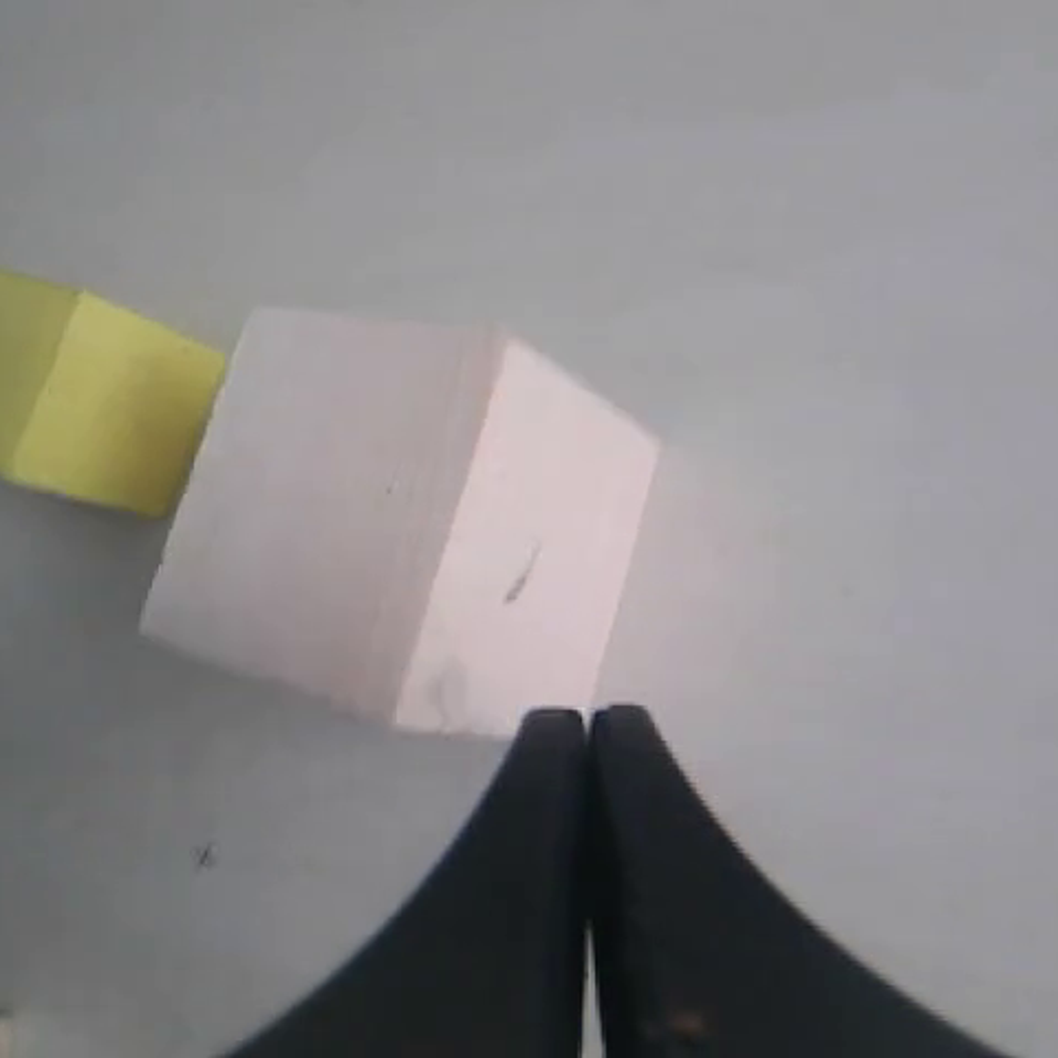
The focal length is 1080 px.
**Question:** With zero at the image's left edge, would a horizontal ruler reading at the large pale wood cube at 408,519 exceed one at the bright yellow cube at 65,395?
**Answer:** Yes

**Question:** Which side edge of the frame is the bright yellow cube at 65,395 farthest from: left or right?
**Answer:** Right

